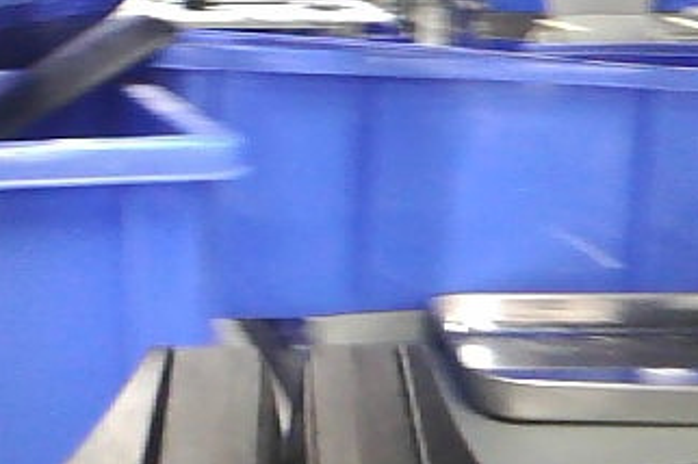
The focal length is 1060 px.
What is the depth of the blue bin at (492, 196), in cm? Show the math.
True size ≈ 15.3 cm
Opposite edges: (490, 290), (497, 56)
Size in pixels = √((497 - 490)² + (290 - 56)²) = 234 px
Distance from the camera = focal length × true size / size in pixels = 1060 × 15.3 / 234 = 69.3 cm
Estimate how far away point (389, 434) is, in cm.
9.9
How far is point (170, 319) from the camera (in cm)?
42.3
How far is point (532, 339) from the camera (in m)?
0.653
